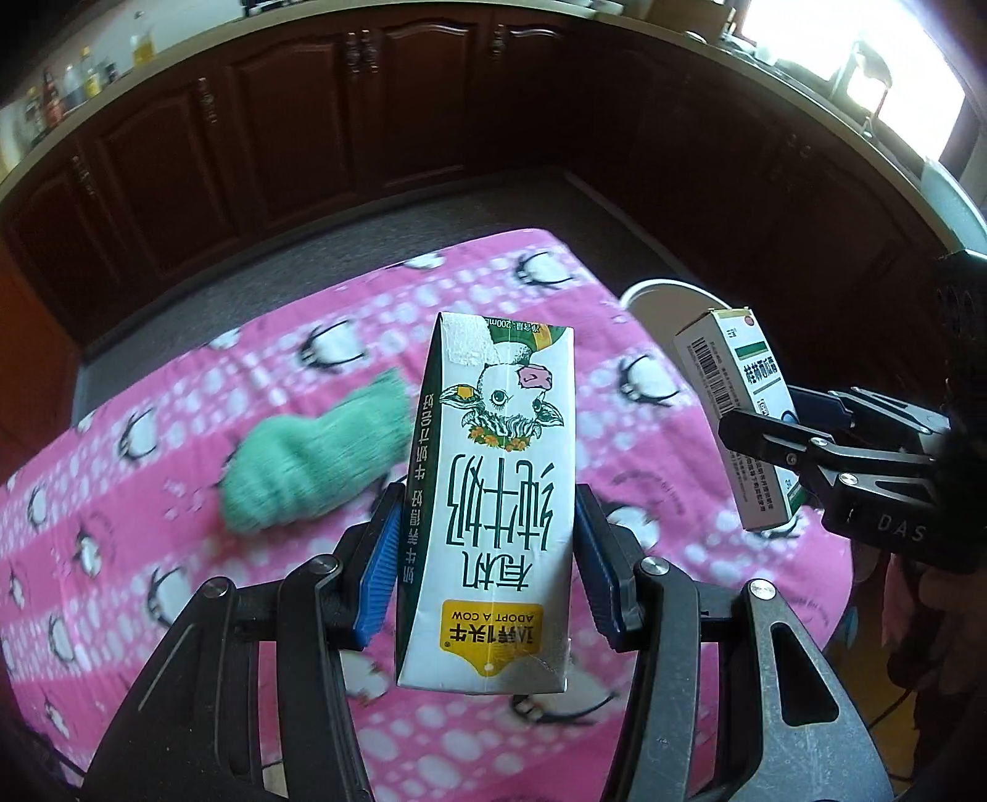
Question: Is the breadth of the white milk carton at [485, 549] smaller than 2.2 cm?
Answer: no

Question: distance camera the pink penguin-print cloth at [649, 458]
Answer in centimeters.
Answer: 24.7 cm

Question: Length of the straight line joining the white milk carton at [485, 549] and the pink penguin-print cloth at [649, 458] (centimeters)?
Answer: 18.9 cm

